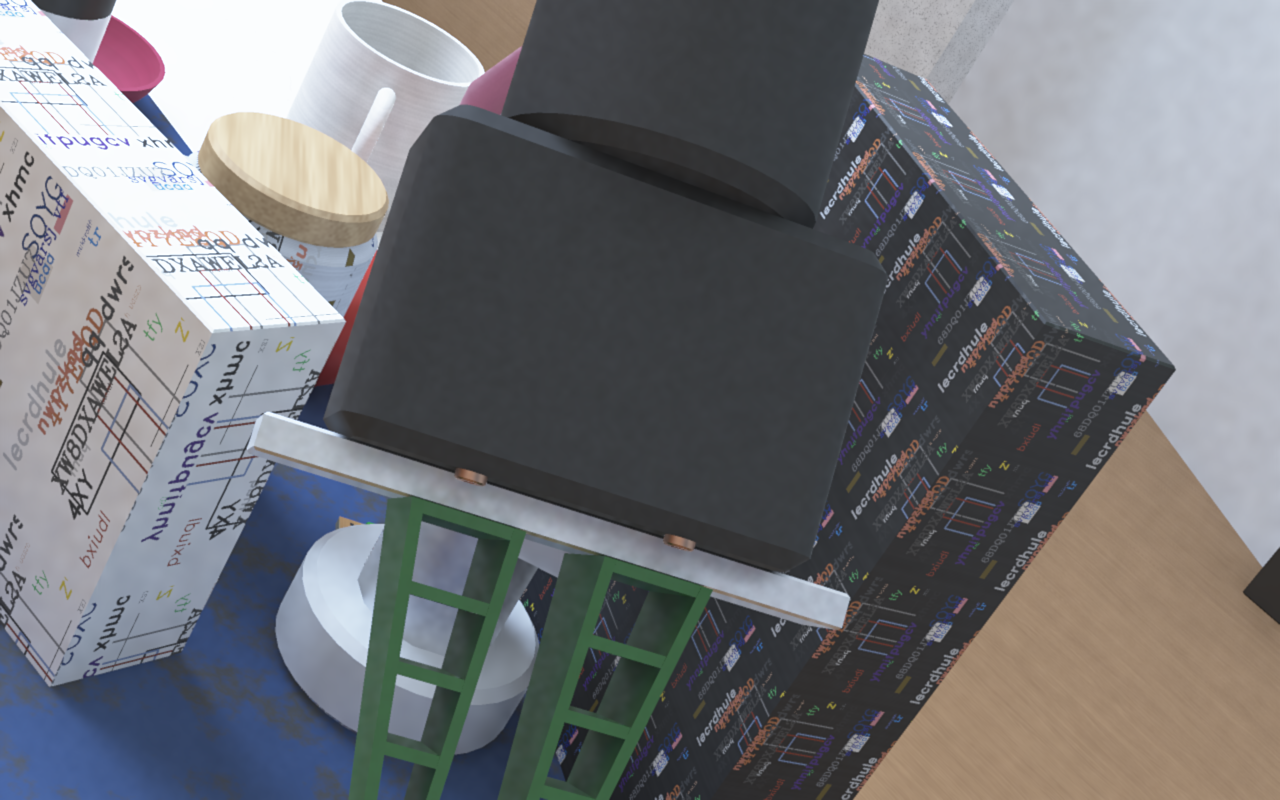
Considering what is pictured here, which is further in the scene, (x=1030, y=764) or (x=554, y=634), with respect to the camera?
(x=1030, y=764)

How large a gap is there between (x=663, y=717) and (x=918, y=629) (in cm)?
11.1

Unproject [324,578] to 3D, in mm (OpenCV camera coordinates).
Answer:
(-119, 67, 694)

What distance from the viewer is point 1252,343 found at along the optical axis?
3832 mm

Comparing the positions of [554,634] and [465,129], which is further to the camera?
[554,634]

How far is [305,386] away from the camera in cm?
61.8

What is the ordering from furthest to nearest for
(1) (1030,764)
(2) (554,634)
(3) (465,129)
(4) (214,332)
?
(1) (1030,764) → (4) (214,332) → (2) (554,634) → (3) (465,129)

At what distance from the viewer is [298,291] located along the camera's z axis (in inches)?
23.98

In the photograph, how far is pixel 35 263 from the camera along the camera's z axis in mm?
612

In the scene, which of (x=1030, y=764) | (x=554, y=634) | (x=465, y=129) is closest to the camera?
(x=465, y=129)

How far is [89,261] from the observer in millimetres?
595

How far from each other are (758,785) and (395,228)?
0.398 m

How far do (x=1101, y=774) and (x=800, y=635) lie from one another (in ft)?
7.118

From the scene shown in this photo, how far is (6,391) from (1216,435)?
3.518m

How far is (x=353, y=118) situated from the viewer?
0.997 meters

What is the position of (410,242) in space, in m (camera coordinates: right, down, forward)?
(-0.034, -0.023, 0.273)

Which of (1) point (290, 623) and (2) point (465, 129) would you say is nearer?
(2) point (465, 129)

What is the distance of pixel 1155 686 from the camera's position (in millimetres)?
2962

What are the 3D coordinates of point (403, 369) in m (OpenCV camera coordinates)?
(-0.035, -0.004, 0.270)

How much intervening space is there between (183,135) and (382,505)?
31.0 cm

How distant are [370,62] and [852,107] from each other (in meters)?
0.396

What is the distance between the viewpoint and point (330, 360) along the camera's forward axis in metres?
0.831

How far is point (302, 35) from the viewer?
4.004 feet
